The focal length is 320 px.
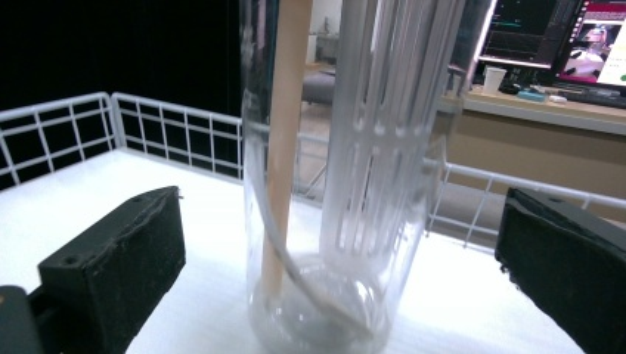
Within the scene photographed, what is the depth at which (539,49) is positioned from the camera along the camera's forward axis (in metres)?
1.512

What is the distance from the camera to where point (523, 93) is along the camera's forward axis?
1.314 metres

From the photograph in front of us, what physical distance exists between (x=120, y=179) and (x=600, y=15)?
6.333ft

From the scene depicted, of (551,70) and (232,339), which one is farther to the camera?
(551,70)

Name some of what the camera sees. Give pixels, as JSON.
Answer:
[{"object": "tall clear glass bottle", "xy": [335, 177]}]

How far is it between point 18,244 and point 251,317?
0.145 metres

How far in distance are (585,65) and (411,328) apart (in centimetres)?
187.0

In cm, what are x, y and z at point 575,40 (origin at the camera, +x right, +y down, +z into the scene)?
(119.5, -62.4, 144.3)

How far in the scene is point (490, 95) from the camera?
1.325 m

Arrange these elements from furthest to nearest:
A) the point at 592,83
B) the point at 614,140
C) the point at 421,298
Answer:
the point at 592,83 > the point at 614,140 > the point at 421,298

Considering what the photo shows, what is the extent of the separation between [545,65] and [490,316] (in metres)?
1.803

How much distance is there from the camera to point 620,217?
4.234 feet

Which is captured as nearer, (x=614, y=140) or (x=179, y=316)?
(x=179, y=316)

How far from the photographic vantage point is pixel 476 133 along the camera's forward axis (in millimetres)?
1372

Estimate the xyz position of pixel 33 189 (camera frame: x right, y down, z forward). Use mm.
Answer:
(-200, 8, 229)

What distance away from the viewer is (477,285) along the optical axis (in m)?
0.183

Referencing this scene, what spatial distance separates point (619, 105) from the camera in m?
1.285

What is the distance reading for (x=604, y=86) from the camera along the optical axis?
1.456 m
